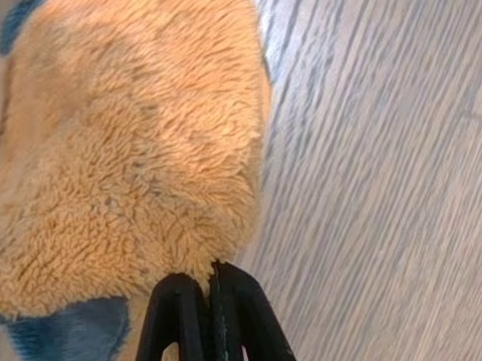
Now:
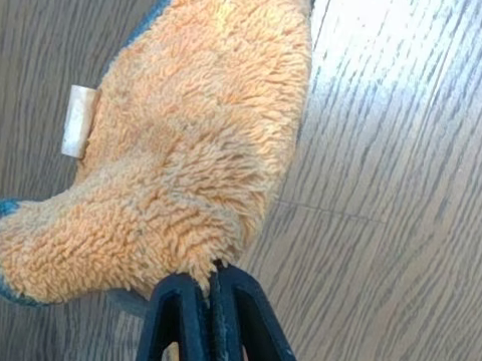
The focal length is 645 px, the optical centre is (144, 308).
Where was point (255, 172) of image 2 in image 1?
moved
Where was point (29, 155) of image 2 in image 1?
out of view
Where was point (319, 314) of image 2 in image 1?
out of view
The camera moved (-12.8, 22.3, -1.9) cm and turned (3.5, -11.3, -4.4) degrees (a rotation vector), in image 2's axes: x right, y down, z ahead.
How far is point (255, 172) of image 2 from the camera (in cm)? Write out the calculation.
Same point in image 1: it moved, so can't triangulate
Depth ≈ 14.3 cm
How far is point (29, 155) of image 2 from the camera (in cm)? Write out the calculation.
Same point in image 1: out of view, so can't triangulate
Depth ≈ 42.9 cm
